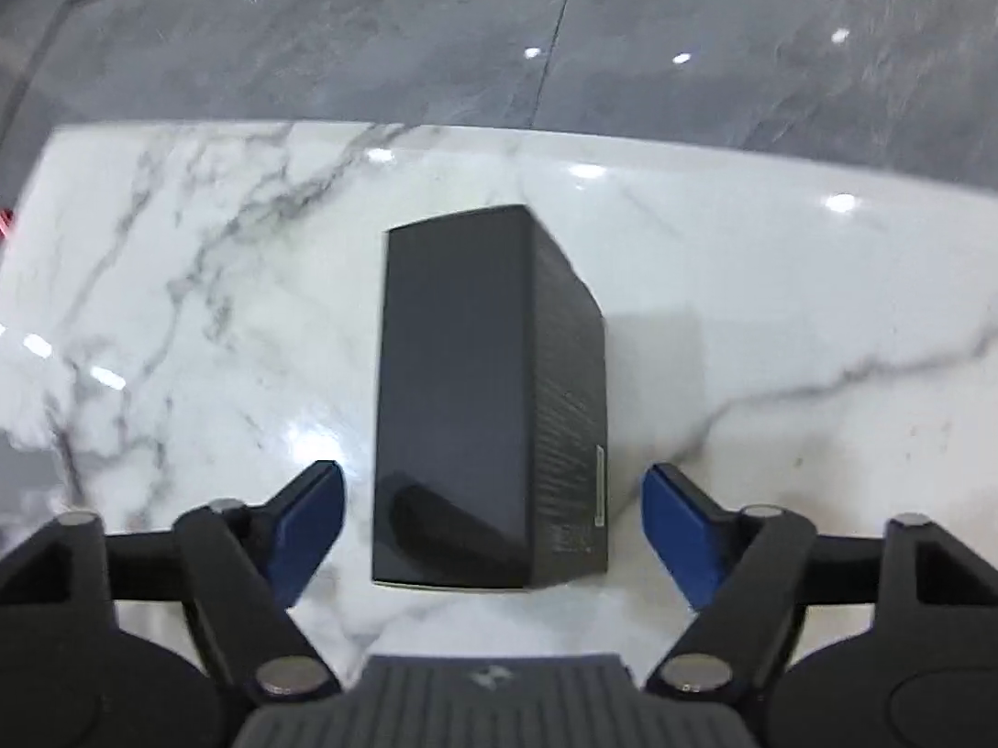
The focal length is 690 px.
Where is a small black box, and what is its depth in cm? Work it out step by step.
Location: (490, 414)
Opposite edges: (490, 208), (490, 588)
Span in pixels = 588 - 208 = 380 px
Real span ~ 7.8 cm
Depth = focal length * real span / span in pixels = 690 * 7.8 / 380 = 14.2 cm
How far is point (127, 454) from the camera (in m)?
0.353
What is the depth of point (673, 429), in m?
0.249
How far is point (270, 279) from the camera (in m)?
0.347
